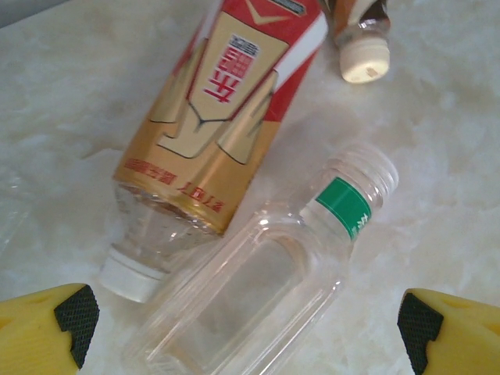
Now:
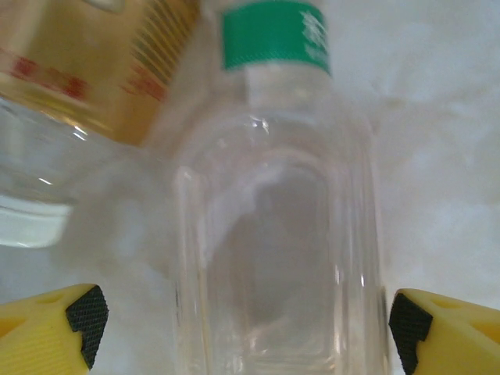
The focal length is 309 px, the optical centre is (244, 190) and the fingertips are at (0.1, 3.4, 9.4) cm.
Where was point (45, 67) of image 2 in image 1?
[210, 195]
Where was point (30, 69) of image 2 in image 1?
[202, 195]
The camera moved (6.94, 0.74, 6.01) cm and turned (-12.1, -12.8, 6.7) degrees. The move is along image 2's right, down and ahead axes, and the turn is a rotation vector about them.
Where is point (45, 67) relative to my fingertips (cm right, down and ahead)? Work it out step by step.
In image 1: (210, 195)
Lens distortion: small
Without the rotation = (210, 195) rotated by (12.1, 12.8, -6.7) degrees = (276, 129)
Shift in x = 276 - 45 = 231 px
Pixels from centre = 276 - 244 = 32 px
Depth = (focal length * move right - pixels from centre * move ahead) / shift = (309 * 6.94 - 32 * 6.01) / 231 = (2144.46 - 192.32) / 231 = 1952.14 / 231 = 8.5 cm
Right of the camera = (x - centre x) * depth / focal length = (45 - 244) * 8.5 / 309 = -5.5 cm
Down from the camera = (y - centre y) * depth / focal length = (67 - 190) * 8.5 / 309 = -3.4 cm
From the fingertips = (right, down, depth) - fingertips = (-5.5, -3.4, 8.5) - (0.1, 3.4, 9.4) = (-5.6, -6.8, -0.9) cm
Is that point where the fingertips would close? no
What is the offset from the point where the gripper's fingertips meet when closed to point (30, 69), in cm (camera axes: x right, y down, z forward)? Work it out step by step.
In image 1: (202, 195)
Lens distortion: small
Without the rotation = (202, 195) rotated by (12.1, 12.8, -6.7) degrees = (268, 130)
Shift in x = 268 - 30 = 238 px
Pixels from centre = 268 - 244 = 24 px
Depth = (focal length * move right - pixels from centre * move ahead) / shift = (309 * 6.94 - 24 * 6.01) / 238 = (2144.46 - 144.24) / 238 = 2000.22 / 238 = 8.4 cm
Right of the camera = (x - centre x) * depth / focal length = (30 - 244) * 8.4 / 309 = -5.8 cm
Down from the camera = (y - centre y) * depth / focal length = (69 - 190) * 8.4 / 309 = -3.3 cm
From the fingertips = (right, down, depth) - fingertips = (-5.8, -3.3, 8.4) - (0.1, 3.4, 9.4) = (-5.9, -6.7, -1.0) cm
Is that point where the fingertips would close? no
